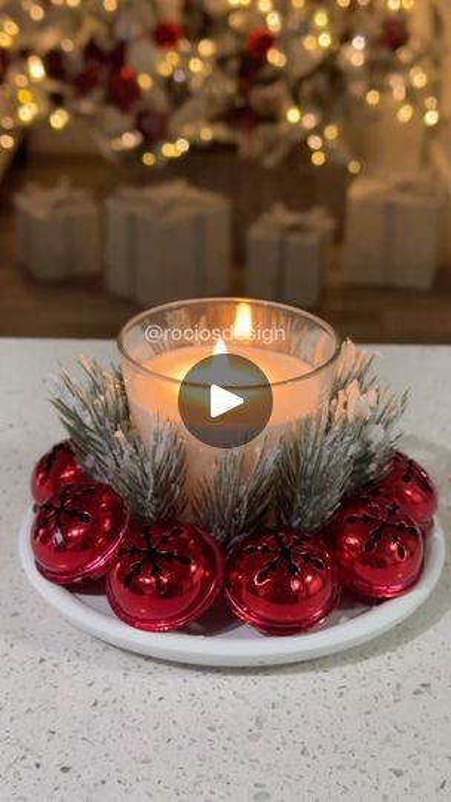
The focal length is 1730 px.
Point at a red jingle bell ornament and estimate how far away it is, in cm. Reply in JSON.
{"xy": [163, 575], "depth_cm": 75.3}
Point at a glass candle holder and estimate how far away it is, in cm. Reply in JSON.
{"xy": [232, 333], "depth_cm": 84.2}
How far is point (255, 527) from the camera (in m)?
0.795
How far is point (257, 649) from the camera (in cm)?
75.1
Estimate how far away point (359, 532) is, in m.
0.782
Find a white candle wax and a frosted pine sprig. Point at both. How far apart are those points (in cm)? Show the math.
White candle wax: pixel (169, 379), depth ≈ 77.0 cm
Frosted pine sprig: pixel (122, 443), depth ≈ 77.3 cm
Gap in the image plane ≈ 3.6 cm
Depth gap = 77.3 - 77.0 = 0.3 cm
Total distance = √(gap in the image plane² + depth gap²) = √(3.6² + 0.3²) = 3.6 cm
